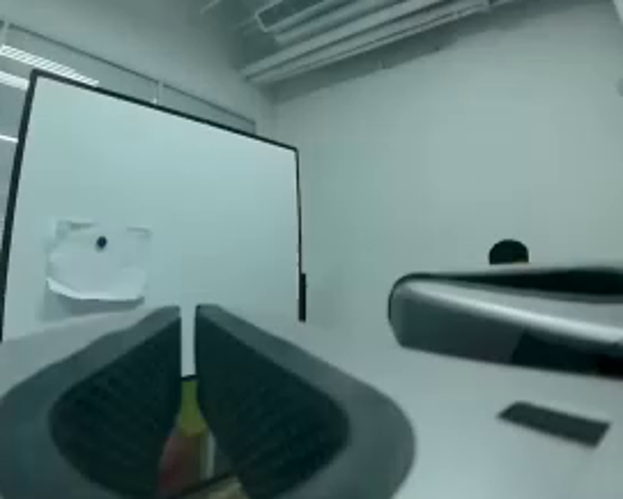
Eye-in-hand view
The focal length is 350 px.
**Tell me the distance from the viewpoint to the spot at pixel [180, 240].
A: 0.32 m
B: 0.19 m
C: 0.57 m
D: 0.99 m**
D

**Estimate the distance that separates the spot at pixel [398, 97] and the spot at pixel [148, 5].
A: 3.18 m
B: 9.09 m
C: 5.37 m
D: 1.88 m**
D

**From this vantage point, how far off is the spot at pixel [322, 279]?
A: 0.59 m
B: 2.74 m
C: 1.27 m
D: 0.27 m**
B

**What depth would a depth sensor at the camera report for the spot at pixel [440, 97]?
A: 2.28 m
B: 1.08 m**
A

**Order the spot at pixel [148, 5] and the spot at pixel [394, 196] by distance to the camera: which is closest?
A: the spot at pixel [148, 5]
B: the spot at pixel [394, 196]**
A

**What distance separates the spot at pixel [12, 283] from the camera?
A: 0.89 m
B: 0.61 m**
B

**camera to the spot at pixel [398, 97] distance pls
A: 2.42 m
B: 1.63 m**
A

